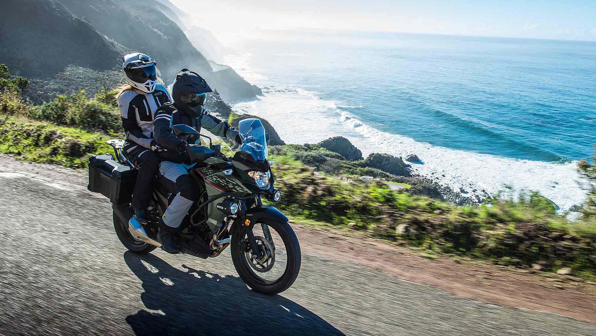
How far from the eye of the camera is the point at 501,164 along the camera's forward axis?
43406 mm

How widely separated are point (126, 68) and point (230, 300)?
8.73 ft

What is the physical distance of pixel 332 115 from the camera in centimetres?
6519

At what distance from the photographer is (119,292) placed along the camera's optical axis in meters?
3.77

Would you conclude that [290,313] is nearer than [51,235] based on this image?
Yes

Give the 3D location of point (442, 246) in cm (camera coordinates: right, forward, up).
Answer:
(203, 564, -110)

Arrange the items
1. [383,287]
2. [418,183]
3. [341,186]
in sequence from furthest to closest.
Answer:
[418,183]
[341,186]
[383,287]

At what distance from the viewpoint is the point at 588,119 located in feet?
203

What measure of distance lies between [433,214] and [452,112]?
6465 centimetres

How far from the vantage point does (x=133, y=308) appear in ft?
11.6

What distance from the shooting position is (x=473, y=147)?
49.1 meters

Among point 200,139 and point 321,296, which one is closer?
point 321,296

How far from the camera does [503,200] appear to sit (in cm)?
668

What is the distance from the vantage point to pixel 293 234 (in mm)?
3652

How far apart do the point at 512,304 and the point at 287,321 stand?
236 cm

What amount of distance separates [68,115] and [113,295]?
1019 cm

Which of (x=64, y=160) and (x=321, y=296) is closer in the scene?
(x=321, y=296)

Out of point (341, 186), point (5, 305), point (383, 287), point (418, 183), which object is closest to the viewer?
point (5, 305)

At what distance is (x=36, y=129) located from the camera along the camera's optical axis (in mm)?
10289

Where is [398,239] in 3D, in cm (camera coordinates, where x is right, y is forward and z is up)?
(148, 588, -104)

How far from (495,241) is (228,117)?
760cm

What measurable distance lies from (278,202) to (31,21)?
77.6 m

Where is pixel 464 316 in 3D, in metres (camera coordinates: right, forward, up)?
(1.55, 3.74, -1.38)
